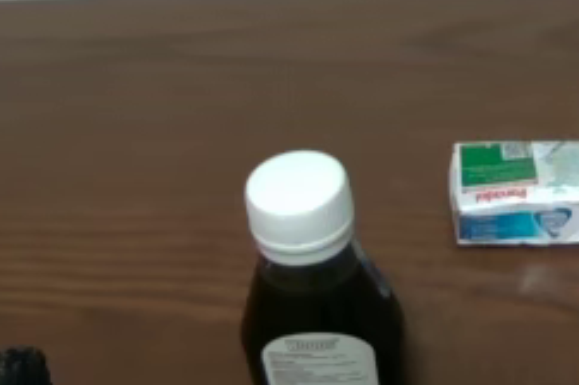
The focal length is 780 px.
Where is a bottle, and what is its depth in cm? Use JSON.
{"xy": [321, 328], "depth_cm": 23.4}
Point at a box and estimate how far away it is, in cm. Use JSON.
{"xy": [546, 192], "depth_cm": 33.5}
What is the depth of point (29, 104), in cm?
49.6
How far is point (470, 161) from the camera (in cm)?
35.5
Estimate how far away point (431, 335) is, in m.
0.31
